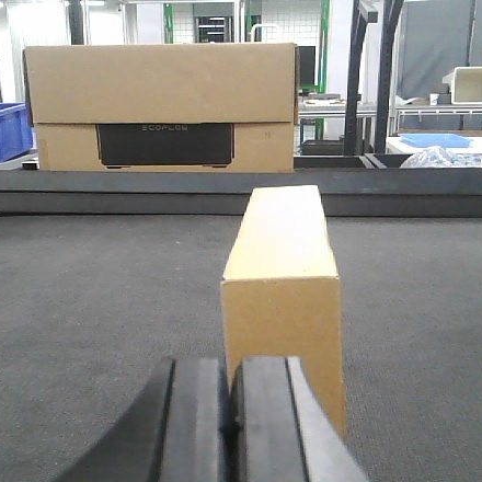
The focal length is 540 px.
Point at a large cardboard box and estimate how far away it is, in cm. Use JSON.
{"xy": [186, 106], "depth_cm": 93.2}
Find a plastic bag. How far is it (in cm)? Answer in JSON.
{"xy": [435, 156], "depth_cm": 168.7}
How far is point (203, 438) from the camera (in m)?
0.083
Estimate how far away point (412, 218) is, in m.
0.913
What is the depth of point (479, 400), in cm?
40.8
